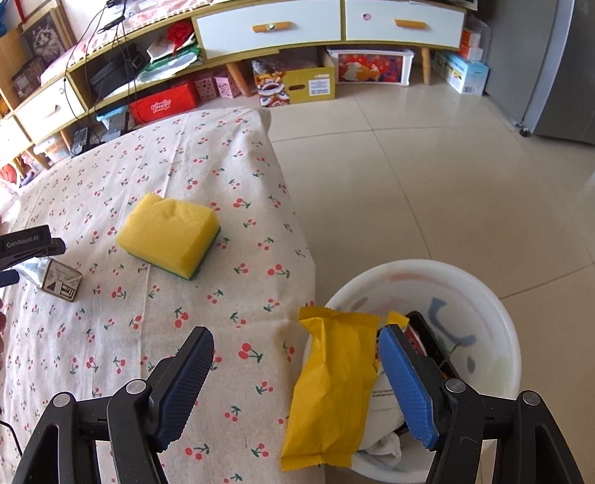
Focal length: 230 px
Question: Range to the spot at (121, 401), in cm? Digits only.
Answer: 5.7

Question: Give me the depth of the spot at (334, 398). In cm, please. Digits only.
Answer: 15.1

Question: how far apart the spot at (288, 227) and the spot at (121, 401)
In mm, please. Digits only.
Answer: 219

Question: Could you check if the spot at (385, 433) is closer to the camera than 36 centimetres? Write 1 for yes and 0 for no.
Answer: 1

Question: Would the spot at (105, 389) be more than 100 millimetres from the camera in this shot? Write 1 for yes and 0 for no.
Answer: 1

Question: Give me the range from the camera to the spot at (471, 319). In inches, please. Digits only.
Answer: 8.9

